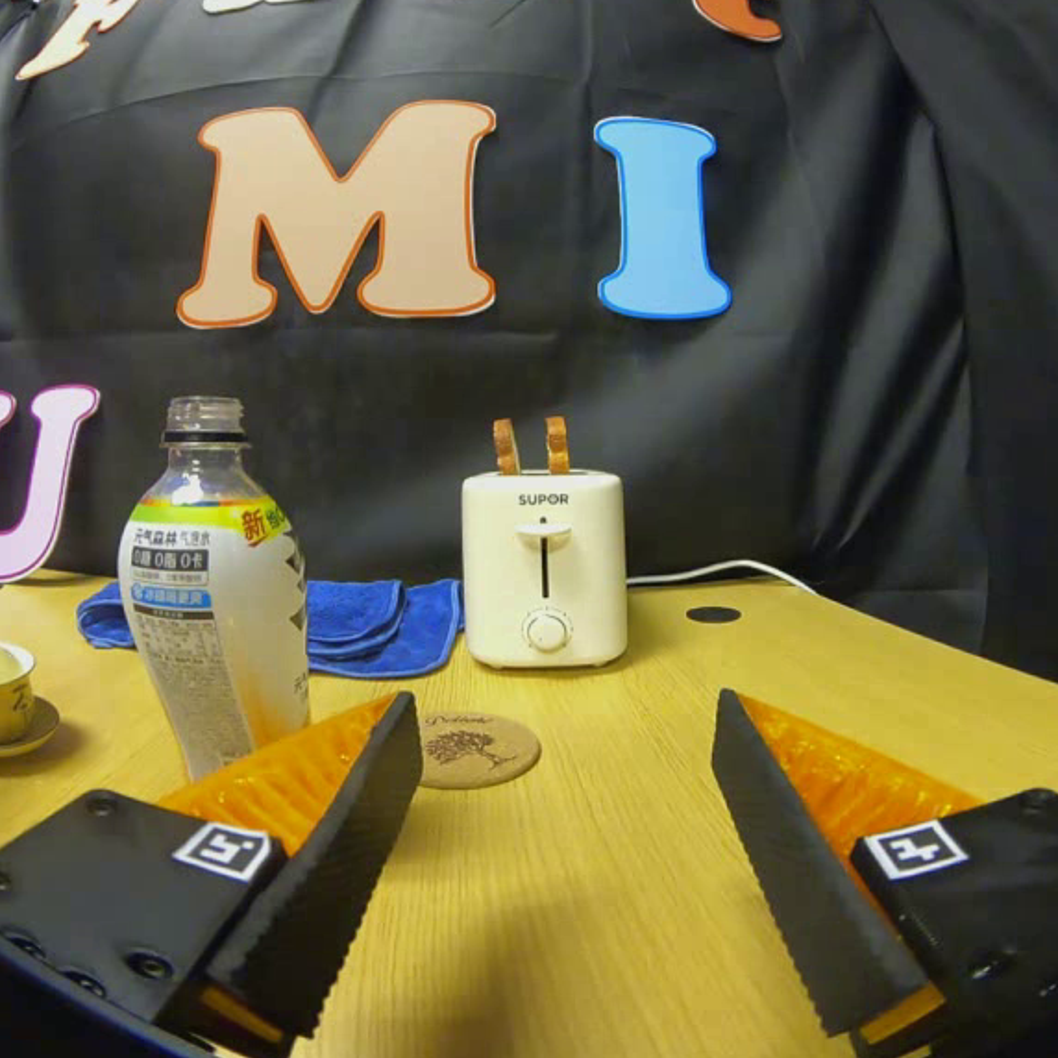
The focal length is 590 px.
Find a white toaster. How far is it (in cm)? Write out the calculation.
Position in the image: (537, 518)
Edges: (463, 571), (623, 567)
Apparent size = √((623 − 463)² + (571 − 567)²) = 160 px
Real size ≈ 12.3 cm
Depth = focal length × real size / apparent size = 590 × 12.3 / 160 = 45.4 cm
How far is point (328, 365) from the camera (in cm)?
62.2
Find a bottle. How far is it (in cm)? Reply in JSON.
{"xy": [215, 592], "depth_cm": 13.1}
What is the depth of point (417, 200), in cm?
61.3
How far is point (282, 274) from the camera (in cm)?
59.3
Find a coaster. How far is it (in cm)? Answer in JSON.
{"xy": [478, 744], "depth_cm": 30.2}
